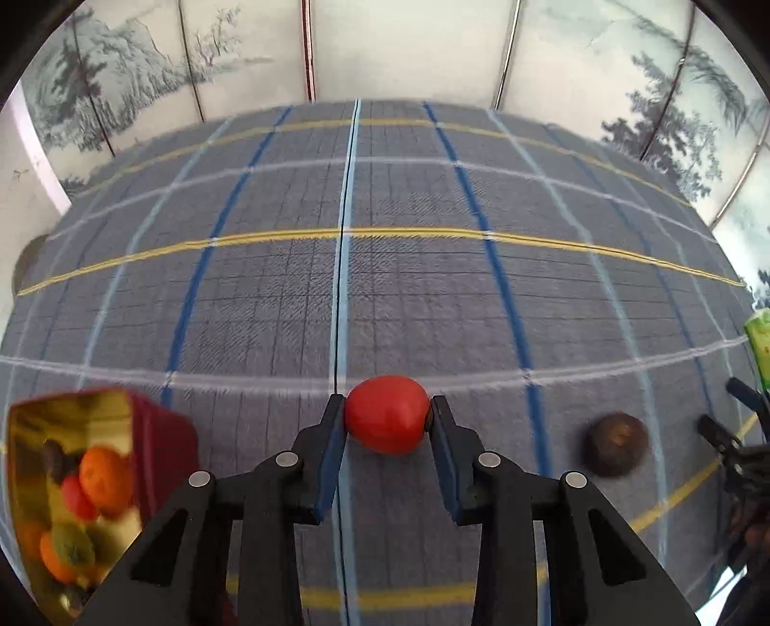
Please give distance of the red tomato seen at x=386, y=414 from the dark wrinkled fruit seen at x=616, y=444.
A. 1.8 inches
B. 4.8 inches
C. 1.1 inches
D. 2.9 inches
B
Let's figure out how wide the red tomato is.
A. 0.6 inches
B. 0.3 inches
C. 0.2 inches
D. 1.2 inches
D
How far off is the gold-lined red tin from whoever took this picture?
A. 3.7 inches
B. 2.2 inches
A
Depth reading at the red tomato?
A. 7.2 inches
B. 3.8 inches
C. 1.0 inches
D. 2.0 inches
B
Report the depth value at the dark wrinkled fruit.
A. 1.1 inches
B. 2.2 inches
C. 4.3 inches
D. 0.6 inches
C
